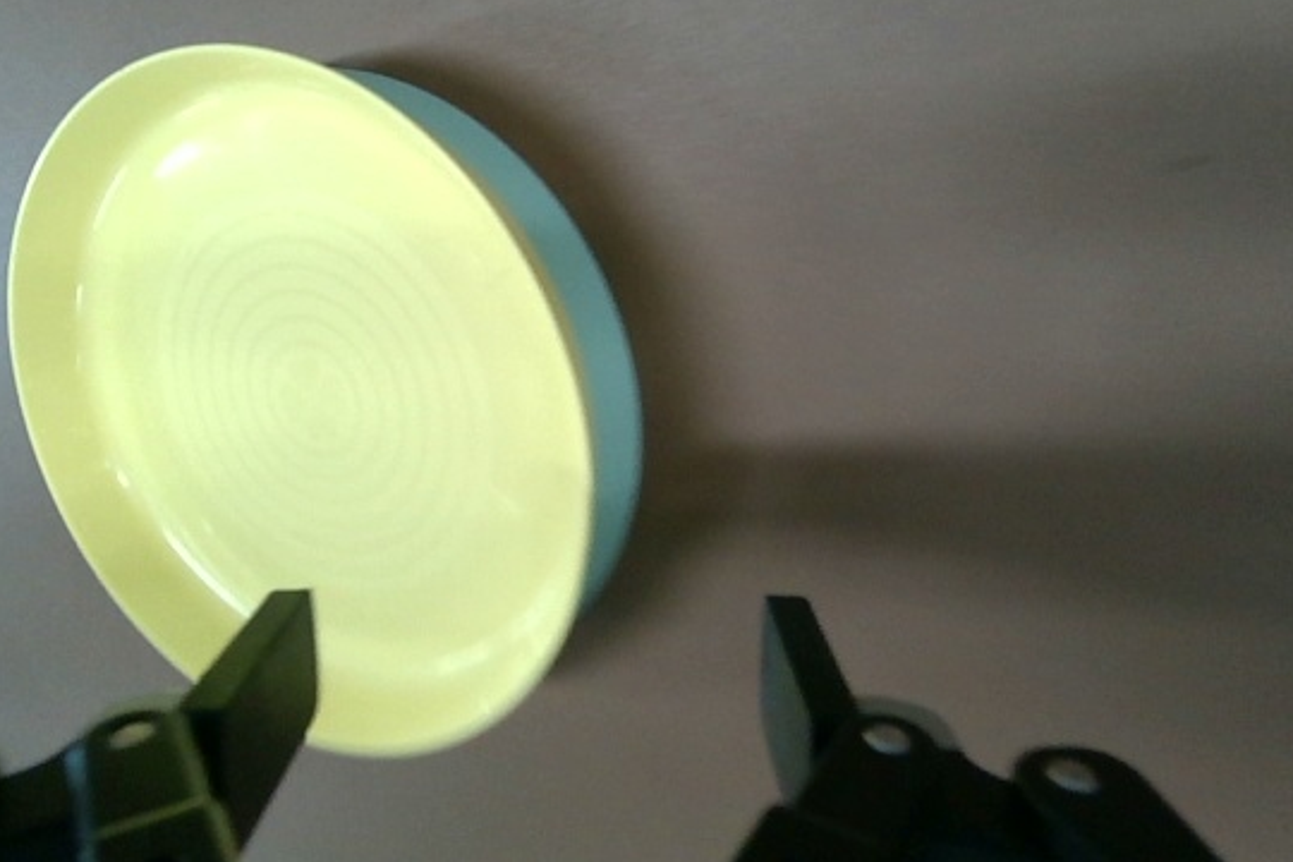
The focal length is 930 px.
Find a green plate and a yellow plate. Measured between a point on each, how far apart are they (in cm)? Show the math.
Green plate: pixel (604, 345), depth: about 22.4 cm
Yellow plate: pixel (295, 391), depth: about 26.1 cm
Gap across the image: about 8.8 cm
Depth gap = 26.1 - 22.4 = 3.7 cm
Straight-line distance = sqrt(gap across the image^2 + depth gap^2) = sqrt(8.8^2 + 3.7^2) = 9.5 cm
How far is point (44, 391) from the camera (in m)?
0.285
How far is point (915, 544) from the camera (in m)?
0.214
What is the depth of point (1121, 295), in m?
0.185
